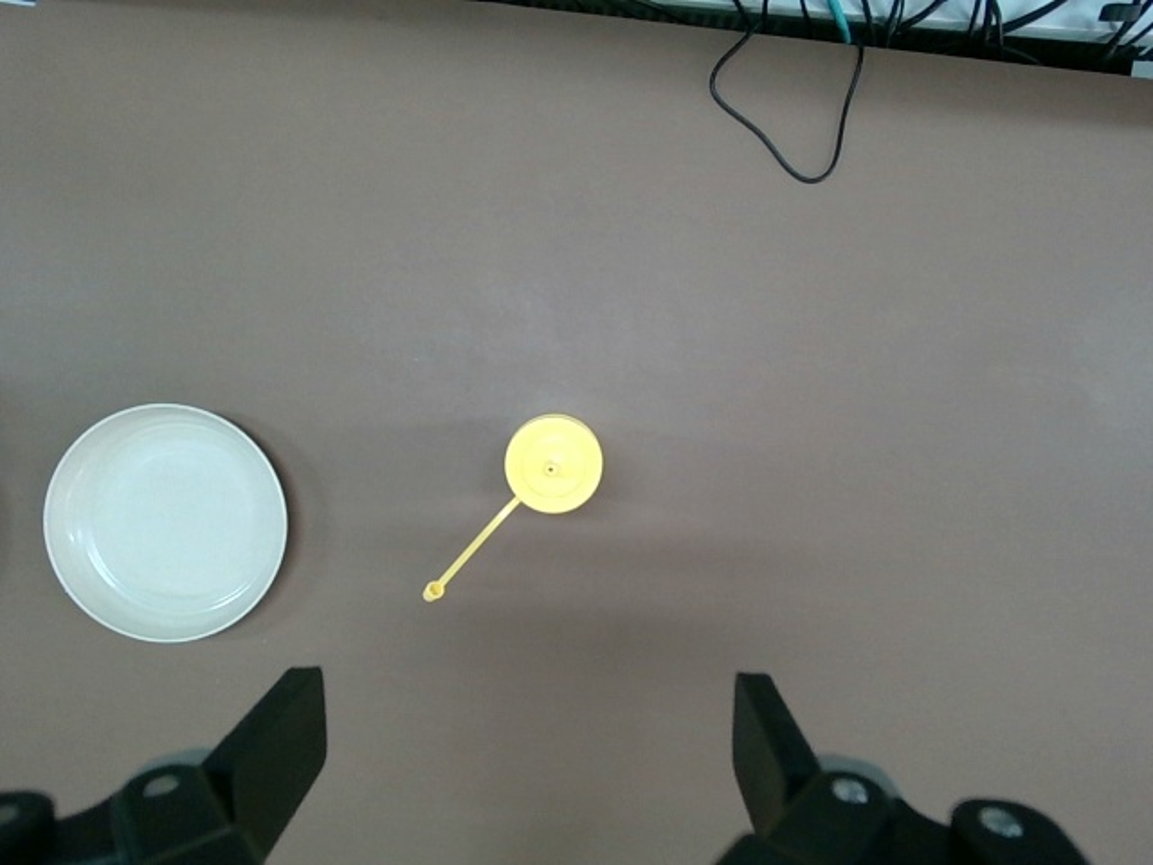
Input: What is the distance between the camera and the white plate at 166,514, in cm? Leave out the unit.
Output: 58.8
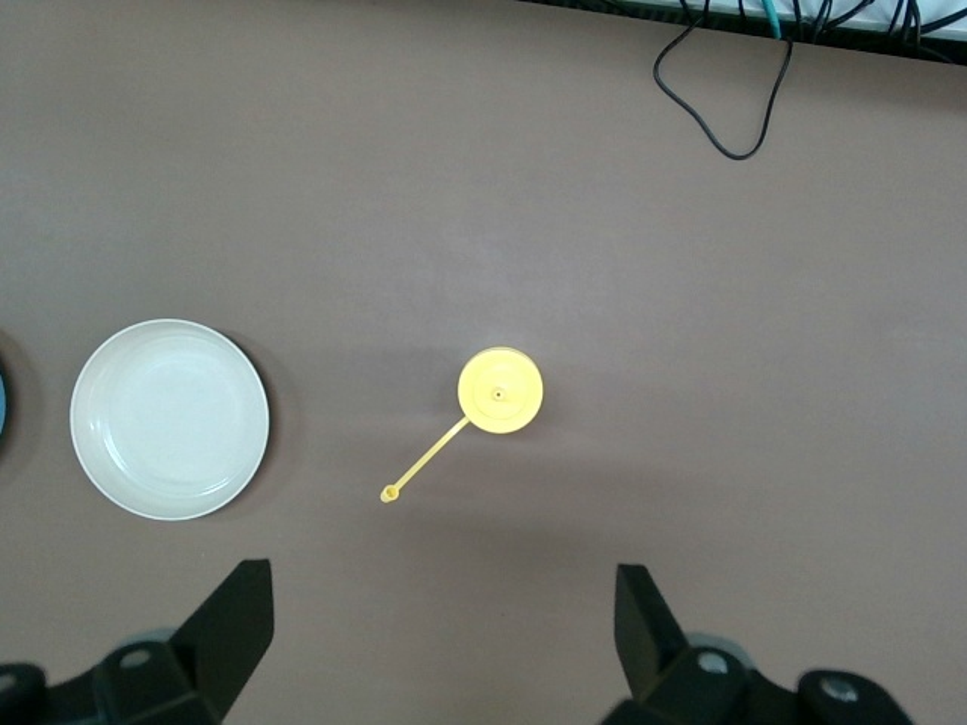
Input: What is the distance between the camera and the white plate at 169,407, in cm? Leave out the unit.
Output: 58.6
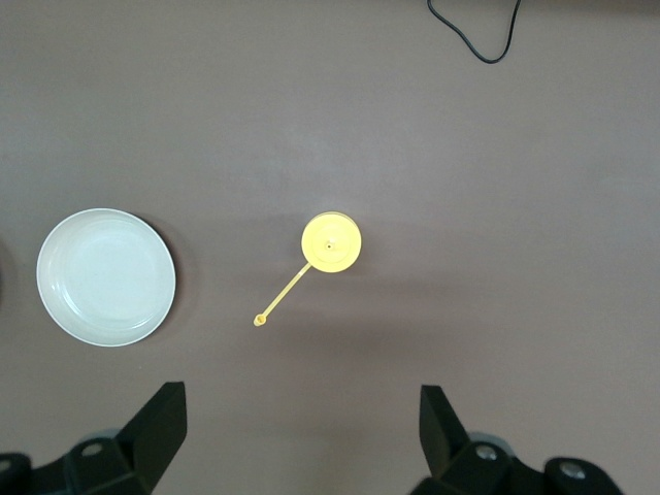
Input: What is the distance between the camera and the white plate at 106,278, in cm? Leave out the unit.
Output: 57.8
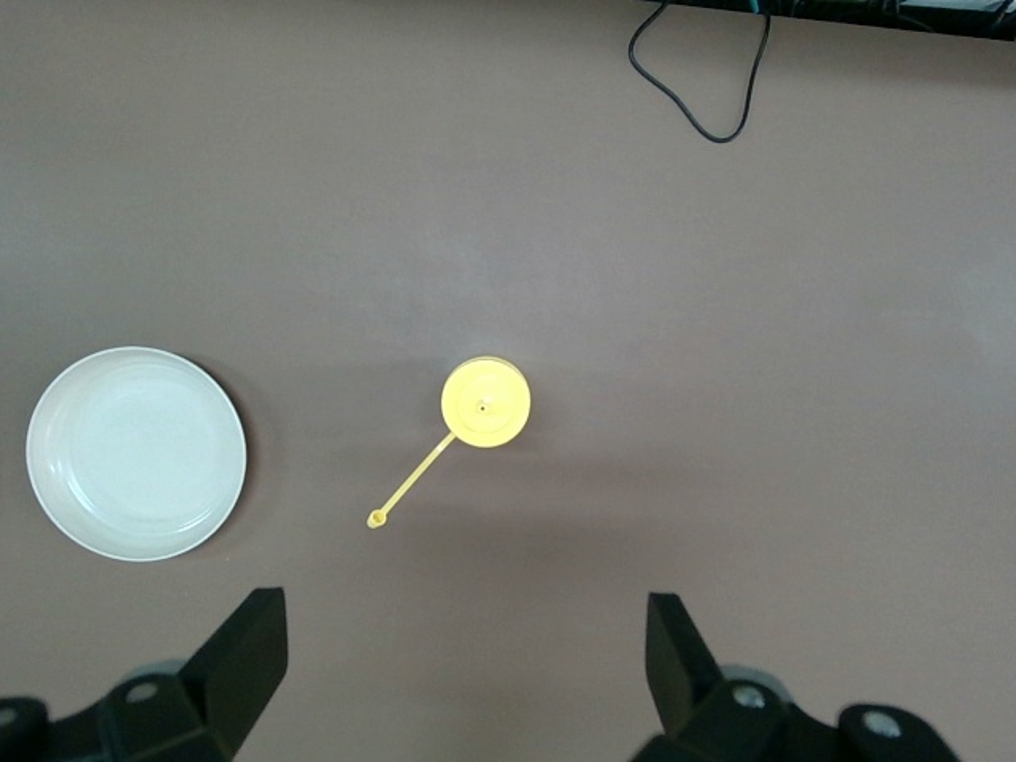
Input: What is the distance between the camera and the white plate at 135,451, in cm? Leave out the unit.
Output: 57.4
